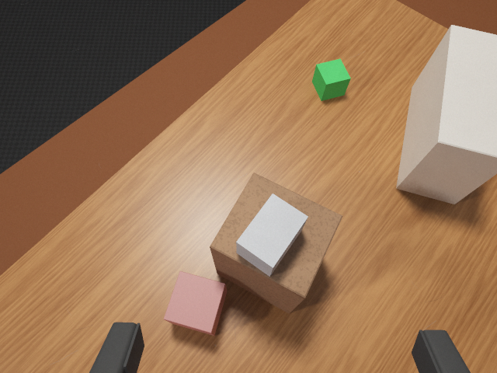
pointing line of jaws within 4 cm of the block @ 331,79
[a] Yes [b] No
b

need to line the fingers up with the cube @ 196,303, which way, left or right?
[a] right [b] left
b

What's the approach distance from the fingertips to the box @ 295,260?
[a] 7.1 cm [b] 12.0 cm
a

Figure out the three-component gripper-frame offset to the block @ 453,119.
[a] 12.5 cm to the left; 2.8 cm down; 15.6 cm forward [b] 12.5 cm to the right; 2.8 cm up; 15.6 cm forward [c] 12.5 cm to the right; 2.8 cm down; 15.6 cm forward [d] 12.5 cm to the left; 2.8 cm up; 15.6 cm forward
b

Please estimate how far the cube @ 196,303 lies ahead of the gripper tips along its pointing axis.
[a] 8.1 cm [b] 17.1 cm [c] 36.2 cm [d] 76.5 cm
a

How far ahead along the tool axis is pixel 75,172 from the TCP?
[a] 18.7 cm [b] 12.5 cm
a

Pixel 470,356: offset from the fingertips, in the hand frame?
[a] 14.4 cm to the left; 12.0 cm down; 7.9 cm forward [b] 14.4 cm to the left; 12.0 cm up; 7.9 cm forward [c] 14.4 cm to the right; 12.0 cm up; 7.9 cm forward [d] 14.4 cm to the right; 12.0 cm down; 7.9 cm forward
d

